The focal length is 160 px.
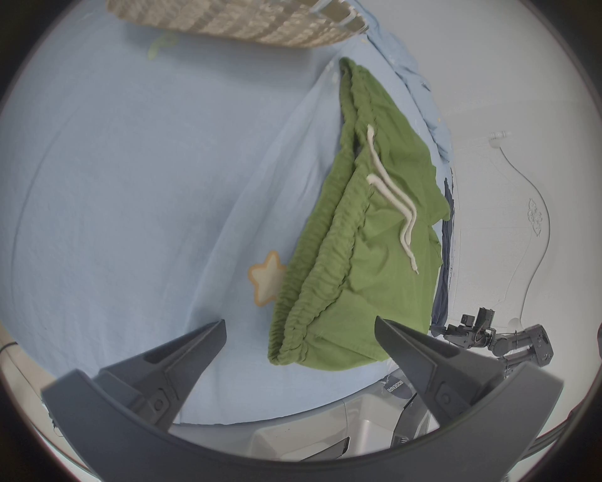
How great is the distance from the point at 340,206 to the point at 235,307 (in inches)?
3.97

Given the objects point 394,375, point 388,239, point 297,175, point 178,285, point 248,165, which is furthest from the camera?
point 394,375

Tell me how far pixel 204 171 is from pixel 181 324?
0.292 ft

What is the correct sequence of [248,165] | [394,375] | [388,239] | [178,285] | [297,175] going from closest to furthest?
[178,285] → [248,165] → [297,175] → [388,239] → [394,375]

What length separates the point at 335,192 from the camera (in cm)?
12.2

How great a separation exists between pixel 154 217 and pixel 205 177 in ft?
0.12

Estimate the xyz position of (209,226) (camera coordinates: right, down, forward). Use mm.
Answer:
(-52, -8, 85)

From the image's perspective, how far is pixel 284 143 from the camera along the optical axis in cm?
11.4

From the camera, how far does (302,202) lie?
4.92 inches

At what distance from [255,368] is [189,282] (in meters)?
0.08

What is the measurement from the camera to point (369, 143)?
0.14 meters

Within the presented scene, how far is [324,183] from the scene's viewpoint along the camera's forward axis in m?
0.13

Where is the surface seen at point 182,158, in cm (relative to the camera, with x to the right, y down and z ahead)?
(-6.7, -4.7, 7.3)

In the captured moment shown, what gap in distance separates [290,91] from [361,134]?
7.8cm

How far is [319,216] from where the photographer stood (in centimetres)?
11.8

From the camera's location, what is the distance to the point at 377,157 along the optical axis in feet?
0.49

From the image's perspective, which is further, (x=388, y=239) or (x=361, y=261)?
(x=388, y=239)

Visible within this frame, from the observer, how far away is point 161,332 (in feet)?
0.21

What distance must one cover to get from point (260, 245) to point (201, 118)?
0.09 meters

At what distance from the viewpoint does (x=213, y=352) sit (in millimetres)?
69

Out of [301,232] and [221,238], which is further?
[301,232]

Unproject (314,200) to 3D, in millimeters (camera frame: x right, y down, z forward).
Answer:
(12, -34, 132)

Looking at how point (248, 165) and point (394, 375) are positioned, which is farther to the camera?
point (394, 375)
